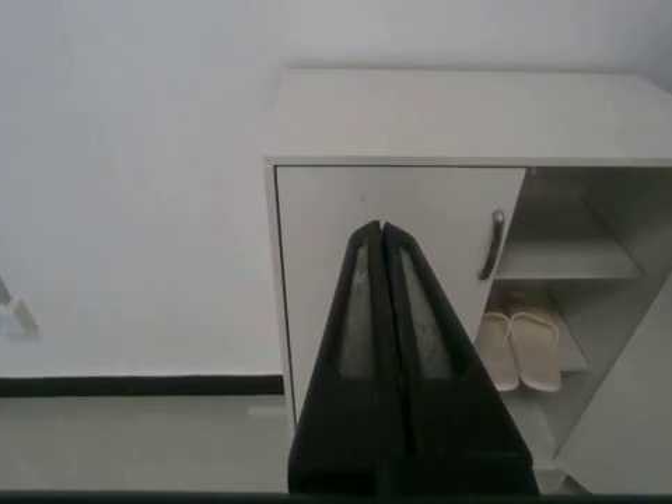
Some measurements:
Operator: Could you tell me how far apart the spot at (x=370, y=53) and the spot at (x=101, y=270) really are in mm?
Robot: Approx. 558 millimeters.
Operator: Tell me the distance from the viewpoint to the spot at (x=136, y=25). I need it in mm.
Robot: Approx. 551 millimeters.
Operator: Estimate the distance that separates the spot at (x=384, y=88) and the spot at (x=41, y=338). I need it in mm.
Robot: Approx. 795 millimeters.
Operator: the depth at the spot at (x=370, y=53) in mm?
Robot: Approx. 578 millimeters.
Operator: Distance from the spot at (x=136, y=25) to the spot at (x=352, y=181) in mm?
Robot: Approx. 365 millimeters.
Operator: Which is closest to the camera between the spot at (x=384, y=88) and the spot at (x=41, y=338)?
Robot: The spot at (x=384, y=88).
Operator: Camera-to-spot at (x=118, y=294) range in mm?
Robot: Approx. 812 millimeters.
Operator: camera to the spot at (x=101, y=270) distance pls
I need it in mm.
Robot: Approx. 777 millimeters.
